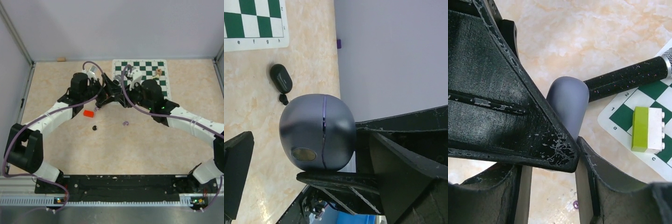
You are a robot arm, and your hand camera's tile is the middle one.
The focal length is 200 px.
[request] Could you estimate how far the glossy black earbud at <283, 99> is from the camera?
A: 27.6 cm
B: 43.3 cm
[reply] B
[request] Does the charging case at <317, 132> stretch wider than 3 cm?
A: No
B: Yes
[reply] B
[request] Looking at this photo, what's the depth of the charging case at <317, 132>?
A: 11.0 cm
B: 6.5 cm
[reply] A
